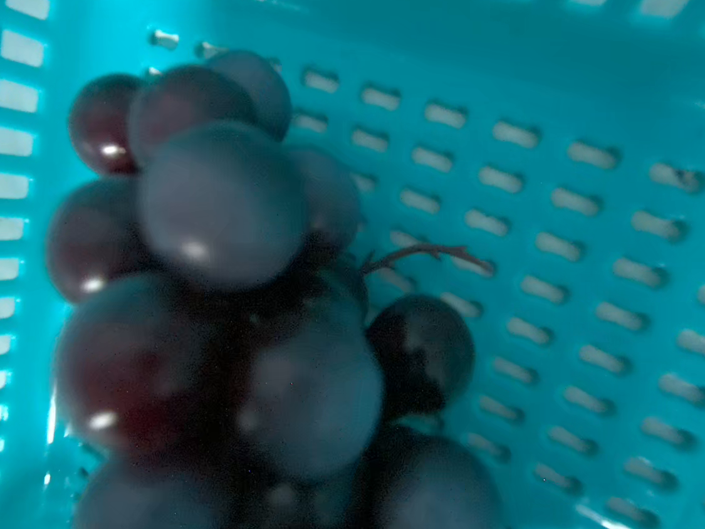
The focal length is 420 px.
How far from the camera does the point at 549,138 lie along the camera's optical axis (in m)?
0.09

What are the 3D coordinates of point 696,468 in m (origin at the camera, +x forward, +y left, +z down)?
(0.089, -0.071, 0.039)

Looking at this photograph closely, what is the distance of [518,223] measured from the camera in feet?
0.30

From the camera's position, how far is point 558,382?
0.310 ft

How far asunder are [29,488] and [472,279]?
0.16 meters

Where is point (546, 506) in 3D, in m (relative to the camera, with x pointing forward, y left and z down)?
(0.099, -0.045, 0.052)

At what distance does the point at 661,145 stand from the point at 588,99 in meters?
0.02

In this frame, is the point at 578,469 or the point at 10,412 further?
the point at 10,412

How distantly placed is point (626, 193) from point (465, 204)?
3.2 cm

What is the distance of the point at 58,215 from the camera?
7.0 cm

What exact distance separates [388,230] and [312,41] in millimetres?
46

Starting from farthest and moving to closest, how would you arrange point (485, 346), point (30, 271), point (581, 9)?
point (30, 271)
point (485, 346)
point (581, 9)

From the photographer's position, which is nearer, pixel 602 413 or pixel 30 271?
pixel 602 413

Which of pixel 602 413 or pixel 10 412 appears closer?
pixel 602 413

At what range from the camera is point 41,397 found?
13.9 centimetres

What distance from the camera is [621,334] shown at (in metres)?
0.09

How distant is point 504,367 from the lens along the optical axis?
9.9cm

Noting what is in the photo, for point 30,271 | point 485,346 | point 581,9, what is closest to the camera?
point 581,9

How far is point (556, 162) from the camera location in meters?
0.09

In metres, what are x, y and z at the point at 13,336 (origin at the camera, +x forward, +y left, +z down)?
(0.124, 0.099, 0.020)

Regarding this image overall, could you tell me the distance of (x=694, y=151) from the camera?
81 millimetres

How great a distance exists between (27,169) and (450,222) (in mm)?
111
